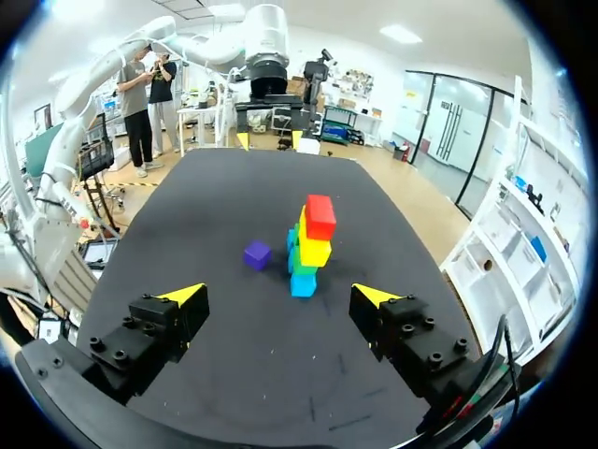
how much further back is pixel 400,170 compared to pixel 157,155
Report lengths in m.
~0.88 m
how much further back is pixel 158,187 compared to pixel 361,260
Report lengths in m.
~0.10 m
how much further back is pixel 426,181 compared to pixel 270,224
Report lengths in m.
~2.74 m
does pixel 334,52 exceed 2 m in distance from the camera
yes
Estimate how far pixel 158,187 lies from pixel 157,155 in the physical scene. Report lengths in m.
~2.65 m
